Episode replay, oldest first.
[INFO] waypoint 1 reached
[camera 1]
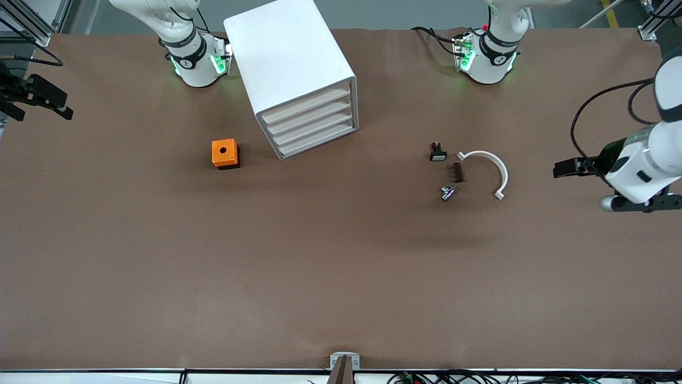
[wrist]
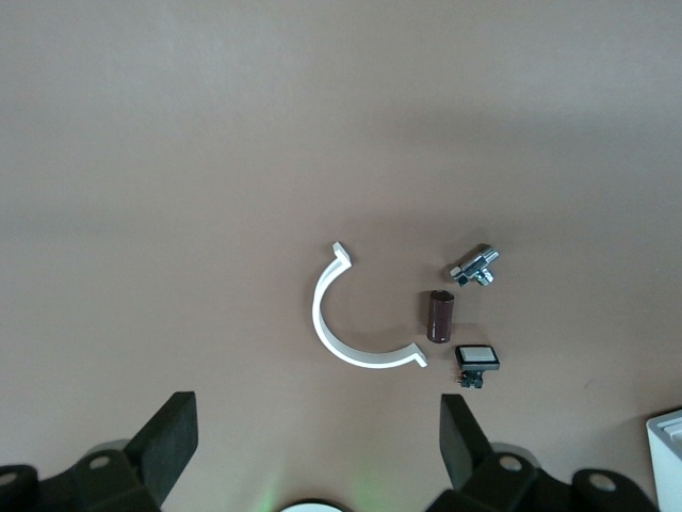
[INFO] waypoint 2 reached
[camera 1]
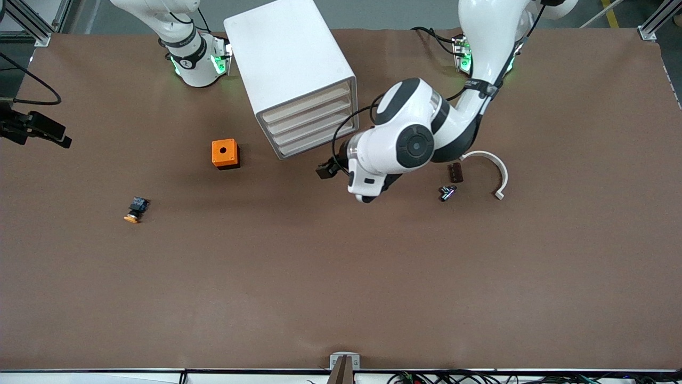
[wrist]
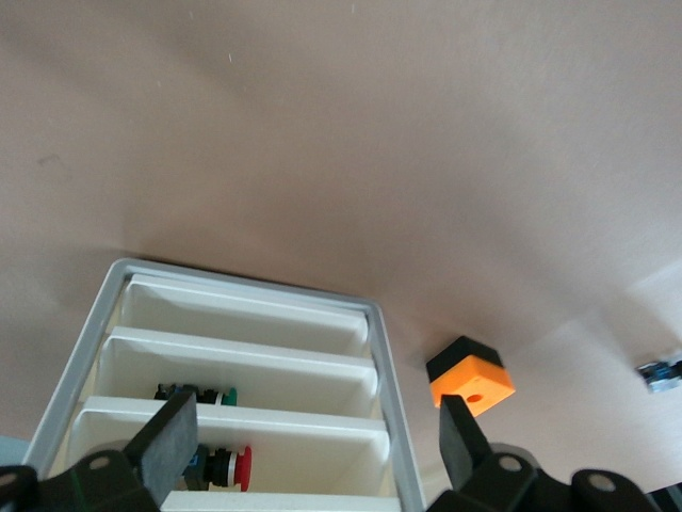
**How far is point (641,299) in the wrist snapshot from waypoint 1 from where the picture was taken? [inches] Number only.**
20.7

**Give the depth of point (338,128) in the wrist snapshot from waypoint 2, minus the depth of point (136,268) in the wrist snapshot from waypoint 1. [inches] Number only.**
-6.3

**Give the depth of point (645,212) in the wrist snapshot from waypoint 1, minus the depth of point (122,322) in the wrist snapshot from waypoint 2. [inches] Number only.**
3.9

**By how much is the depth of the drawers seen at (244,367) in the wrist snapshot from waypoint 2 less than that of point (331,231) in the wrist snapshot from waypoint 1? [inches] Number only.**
3.3

